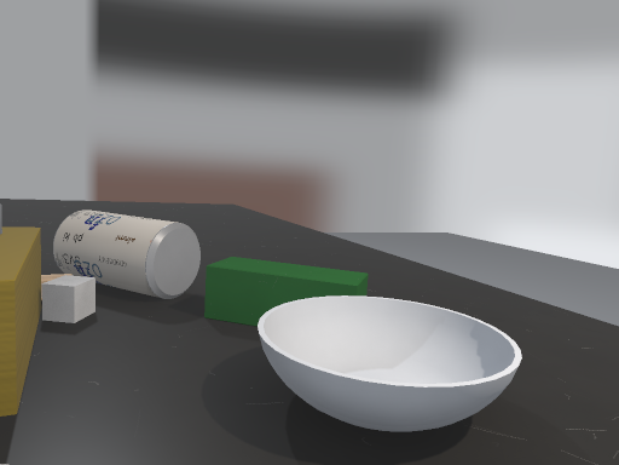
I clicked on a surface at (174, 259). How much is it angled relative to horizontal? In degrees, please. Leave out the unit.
90
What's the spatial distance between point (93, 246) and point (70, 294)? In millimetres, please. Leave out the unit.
81
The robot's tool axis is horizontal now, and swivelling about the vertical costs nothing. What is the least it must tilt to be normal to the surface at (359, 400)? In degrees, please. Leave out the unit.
26
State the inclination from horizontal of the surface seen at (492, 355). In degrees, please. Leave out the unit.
63
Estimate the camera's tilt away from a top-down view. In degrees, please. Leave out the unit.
82
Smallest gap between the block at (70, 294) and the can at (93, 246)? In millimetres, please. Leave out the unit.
32
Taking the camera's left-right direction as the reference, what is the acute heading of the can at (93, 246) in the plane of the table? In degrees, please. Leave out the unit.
27
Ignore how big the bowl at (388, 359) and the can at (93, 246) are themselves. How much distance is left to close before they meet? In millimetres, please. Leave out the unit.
149
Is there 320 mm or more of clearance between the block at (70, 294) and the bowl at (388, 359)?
no
